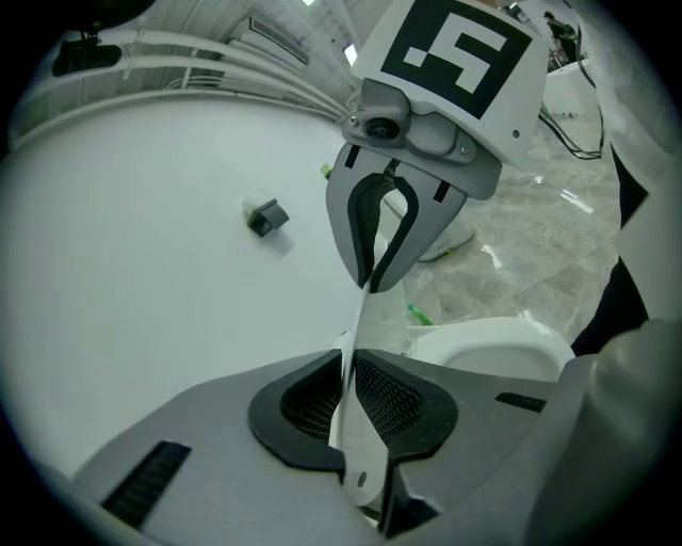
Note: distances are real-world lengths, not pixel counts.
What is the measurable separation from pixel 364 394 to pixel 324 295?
784 millimetres

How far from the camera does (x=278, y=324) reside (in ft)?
2.030

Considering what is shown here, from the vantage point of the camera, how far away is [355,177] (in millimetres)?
104

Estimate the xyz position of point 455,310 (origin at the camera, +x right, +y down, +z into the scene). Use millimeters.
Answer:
(649, 233, 823)

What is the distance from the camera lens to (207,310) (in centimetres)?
44.8

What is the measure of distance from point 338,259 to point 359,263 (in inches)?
38.26

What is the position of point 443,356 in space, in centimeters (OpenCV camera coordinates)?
(25.7, 22.2, 35.1)

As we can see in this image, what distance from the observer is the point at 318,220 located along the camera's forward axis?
1129mm

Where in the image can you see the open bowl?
(501, 348)

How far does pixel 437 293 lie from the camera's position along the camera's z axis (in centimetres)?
100.7

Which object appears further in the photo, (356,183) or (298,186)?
(298,186)

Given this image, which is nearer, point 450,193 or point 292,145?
point 450,193

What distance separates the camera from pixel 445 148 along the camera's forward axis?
64 millimetres

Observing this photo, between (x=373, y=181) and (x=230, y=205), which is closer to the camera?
(x=373, y=181)

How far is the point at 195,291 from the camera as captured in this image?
1.443 ft

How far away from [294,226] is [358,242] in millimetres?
904

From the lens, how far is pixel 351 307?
970mm

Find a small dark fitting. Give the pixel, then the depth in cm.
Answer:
(266, 218), 68.3 cm

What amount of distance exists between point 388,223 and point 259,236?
2.749 feet
